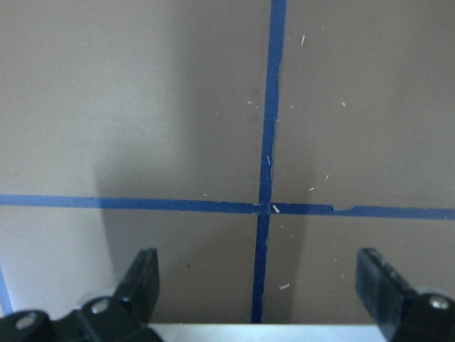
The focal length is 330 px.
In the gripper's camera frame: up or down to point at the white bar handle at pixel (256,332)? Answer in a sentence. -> To point straight at the white bar handle at pixel (256,332), the robot's hand shifts in its camera picture down.
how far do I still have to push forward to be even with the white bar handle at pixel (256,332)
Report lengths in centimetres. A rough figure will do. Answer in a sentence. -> The fingertips would draw level with the white bar handle at pixel (256,332) after a forward move of 7 cm.
